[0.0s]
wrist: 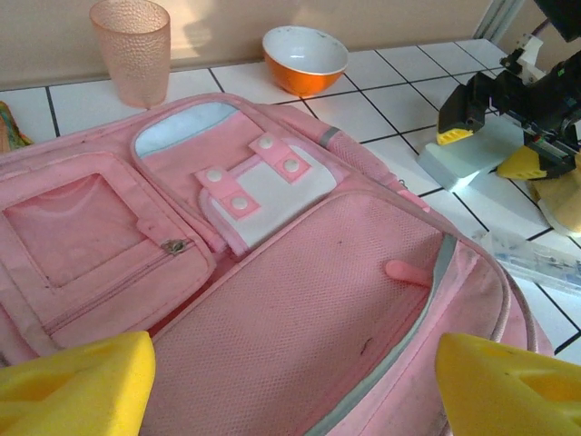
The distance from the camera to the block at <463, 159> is 44.3 cm.
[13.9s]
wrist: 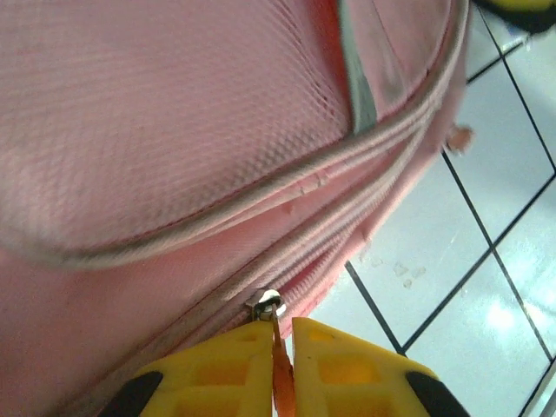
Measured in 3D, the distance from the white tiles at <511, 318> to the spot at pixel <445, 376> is 6.9 cm.
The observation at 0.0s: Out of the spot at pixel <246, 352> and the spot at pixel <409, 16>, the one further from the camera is the spot at pixel <409, 16>.
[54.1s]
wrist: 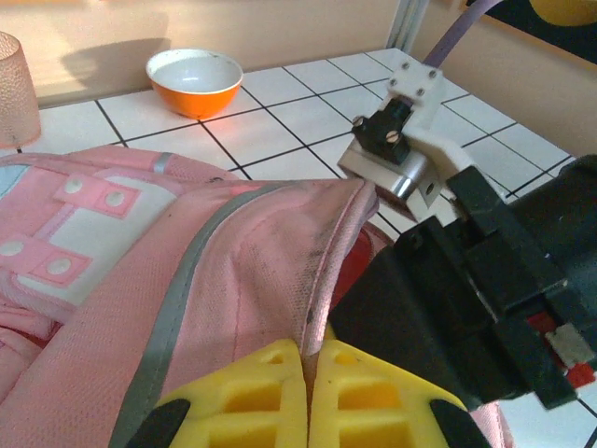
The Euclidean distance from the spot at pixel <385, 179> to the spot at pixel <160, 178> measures 19.8 cm.
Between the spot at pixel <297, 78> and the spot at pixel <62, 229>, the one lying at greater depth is the spot at pixel <297, 78>.
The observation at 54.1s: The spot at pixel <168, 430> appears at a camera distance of 5.6 cm.
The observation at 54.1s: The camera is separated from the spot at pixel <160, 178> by 29.2 cm.
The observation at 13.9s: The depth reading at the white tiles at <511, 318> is 22.8 cm.
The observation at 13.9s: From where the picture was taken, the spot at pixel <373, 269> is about 18.5 cm away.
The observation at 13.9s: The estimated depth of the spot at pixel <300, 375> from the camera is 6.4 cm.
